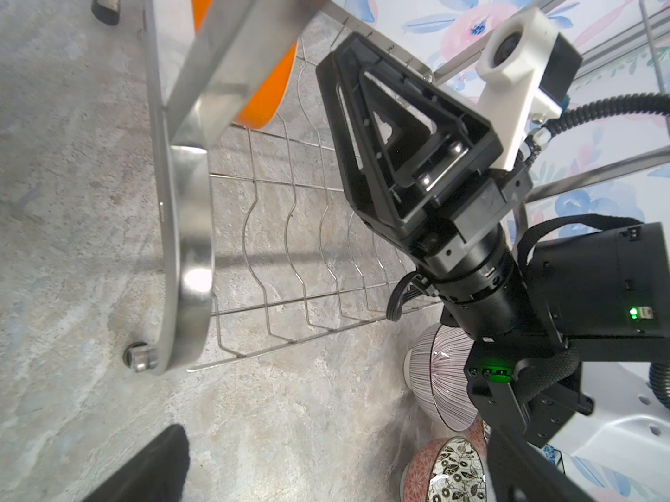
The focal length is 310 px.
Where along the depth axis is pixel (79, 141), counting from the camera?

It's 208mm away.

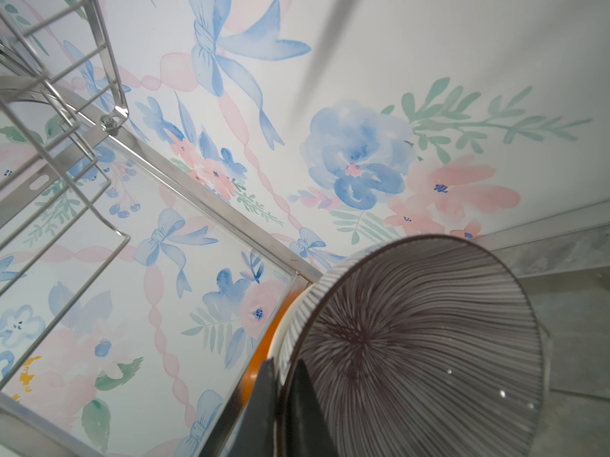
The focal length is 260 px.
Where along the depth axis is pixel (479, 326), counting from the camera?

It's 127mm away.

